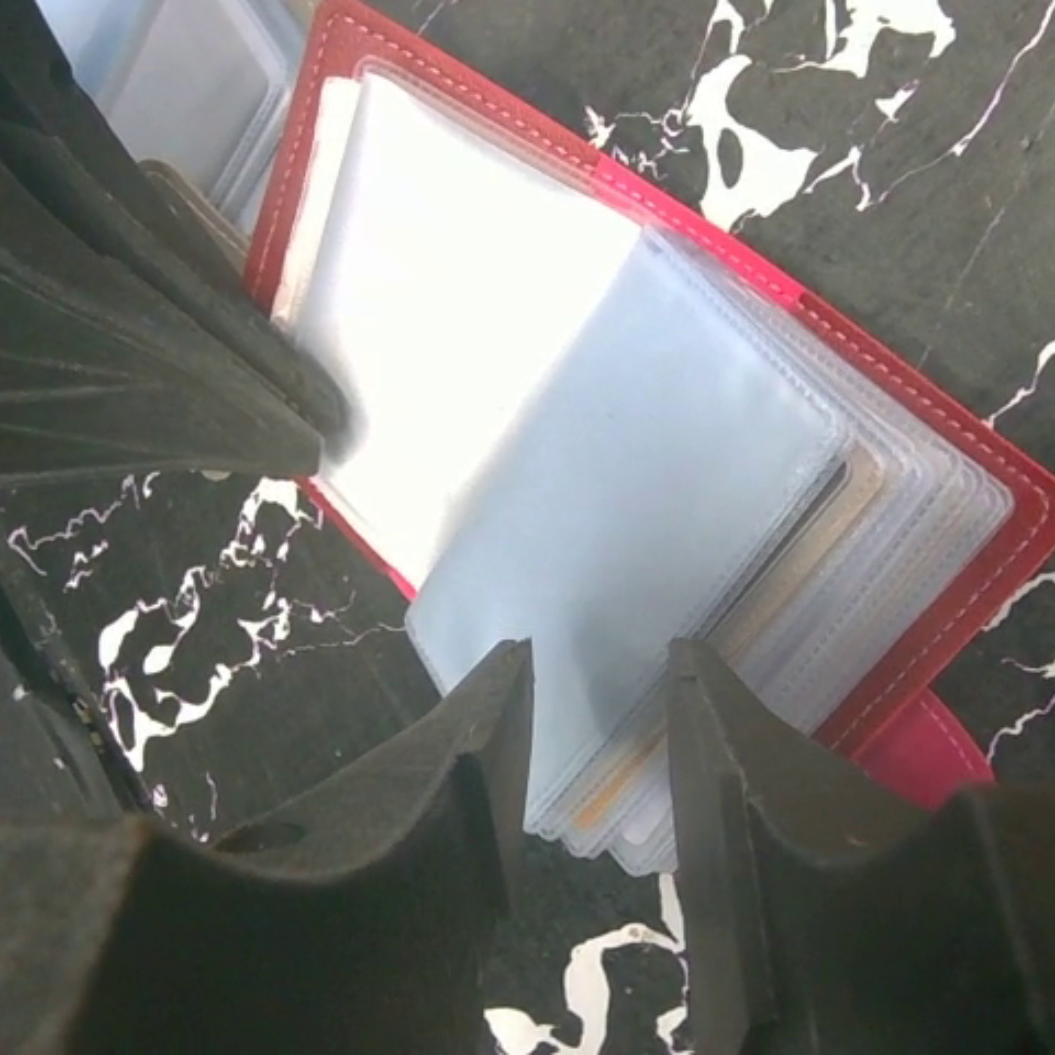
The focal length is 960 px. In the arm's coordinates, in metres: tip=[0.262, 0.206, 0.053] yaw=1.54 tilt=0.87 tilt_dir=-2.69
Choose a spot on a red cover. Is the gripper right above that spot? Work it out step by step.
Red cover: pixel (897, 730)
Where the gripper would land: (629, 644)
Gap right in the picture ~ 0.039 m
Gap up in the picture ~ -0.018 m
Picture right, in the arm's axes = (cos(yaw), sin(yaw)) = (cos(1.54), sin(1.54)) = (0.031, 1.000)
Picture up, in the arm's axes = (-sin(yaw), cos(yaw)) = (-1.000, 0.031)
Move = gap right * picture right + gap up * picture up = 0.039 * (0.031, 1.000) + (-0.018) * (-1.000, 0.031) = (0.019, 0.038) m
Goal = tip + move = (0.262, 0.206) + (0.019, 0.038) = (0.281, 0.244) m
Distance to move = sqrt(0.019**2 + 0.038**2) = 0.042 m
Lined up (within 0.02 m)? 0.042 >= 0.02, so no
